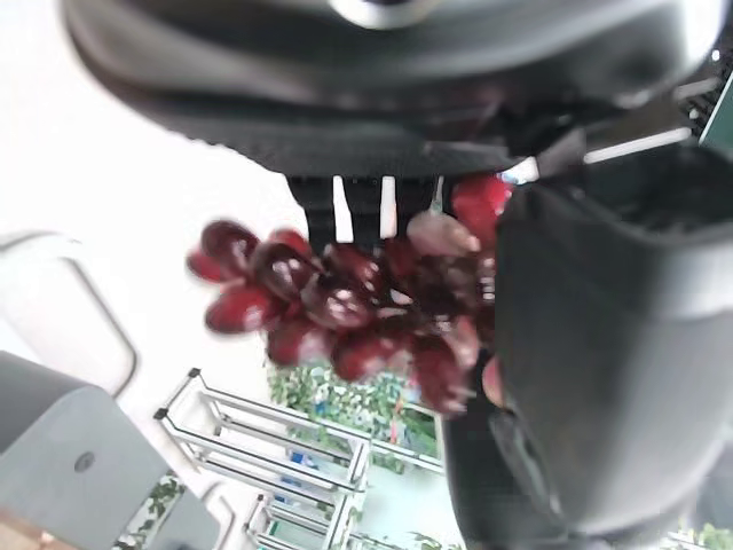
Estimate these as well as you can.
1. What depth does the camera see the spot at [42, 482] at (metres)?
0.387 metres
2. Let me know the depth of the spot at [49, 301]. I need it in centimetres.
70.2 centimetres
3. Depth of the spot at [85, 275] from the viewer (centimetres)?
76.5 centimetres
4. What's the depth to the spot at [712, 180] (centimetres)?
5.0 centimetres
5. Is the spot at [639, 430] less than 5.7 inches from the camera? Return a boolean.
true
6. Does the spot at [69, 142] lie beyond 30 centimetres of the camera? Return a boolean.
true
